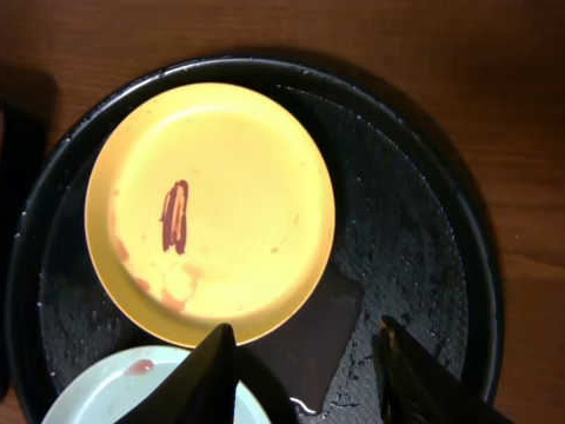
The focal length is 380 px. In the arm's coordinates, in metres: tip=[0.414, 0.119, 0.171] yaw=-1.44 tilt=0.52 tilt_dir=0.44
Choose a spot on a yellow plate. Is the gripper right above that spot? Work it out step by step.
Yellow plate: pixel (230, 200)
Where the gripper would land: (340, 277)
Offset right in the image: about -0.080 m
Offset up in the image: about 0.054 m
Image right, in the arm's axes = (cos(yaw), sin(yaw)) = (cos(-1.44), sin(-1.44)) = (0.130, -0.991)
Image up, in the arm's axes = (-sin(yaw), cos(yaw)) = (0.991, 0.130)
Move = offset right * image right + offset up * image up = -0.080 * (0.130, -0.991) + 0.054 * (0.991, 0.130) = (0.043, 0.086) m
New position = tip + move = (0.414, 0.119) + (0.043, 0.086) = (0.457, 0.205) m
Length of the move = sqrt(0.043^2 + 0.086^2) = 0.096 m
Lined up (within 0.02 m)? 0.096 >= 0.02, so no
